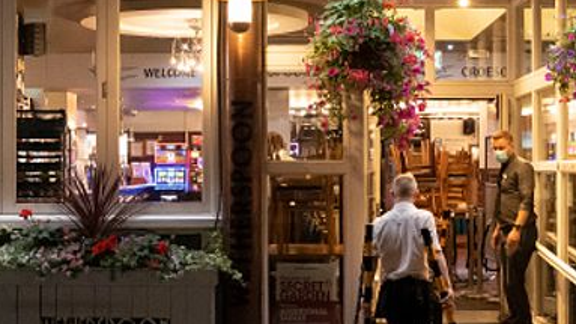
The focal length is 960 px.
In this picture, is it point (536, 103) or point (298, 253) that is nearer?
point (298, 253)

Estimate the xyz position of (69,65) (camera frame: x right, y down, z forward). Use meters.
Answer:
(-1.72, -0.76, 7.69)

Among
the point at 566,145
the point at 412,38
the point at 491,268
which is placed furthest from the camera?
the point at 491,268

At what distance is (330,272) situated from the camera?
25.0ft

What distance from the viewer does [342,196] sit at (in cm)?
753

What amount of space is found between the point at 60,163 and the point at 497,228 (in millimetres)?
4472

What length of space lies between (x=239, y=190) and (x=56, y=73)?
1.79 m

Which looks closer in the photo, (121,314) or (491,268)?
(121,314)

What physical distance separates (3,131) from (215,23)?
1.85m

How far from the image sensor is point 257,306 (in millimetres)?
7334

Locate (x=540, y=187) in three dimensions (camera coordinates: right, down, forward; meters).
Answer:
(2.50, 0.26, 9.39)

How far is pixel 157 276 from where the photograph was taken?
7.04 m

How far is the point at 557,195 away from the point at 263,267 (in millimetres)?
2982

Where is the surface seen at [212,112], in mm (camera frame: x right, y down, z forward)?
(-586, -390, 7574)

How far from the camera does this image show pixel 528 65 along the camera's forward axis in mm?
9502

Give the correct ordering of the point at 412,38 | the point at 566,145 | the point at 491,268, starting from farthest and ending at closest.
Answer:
1. the point at 491,268
2. the point at 566,145
3. the point at 412,38

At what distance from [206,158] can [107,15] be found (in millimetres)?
1372

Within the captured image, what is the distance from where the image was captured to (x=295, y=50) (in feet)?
24.6

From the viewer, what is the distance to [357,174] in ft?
24.5

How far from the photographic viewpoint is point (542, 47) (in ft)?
29.1

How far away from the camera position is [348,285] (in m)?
7.56

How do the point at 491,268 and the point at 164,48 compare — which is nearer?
the point at 164,48

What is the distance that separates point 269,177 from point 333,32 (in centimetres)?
135
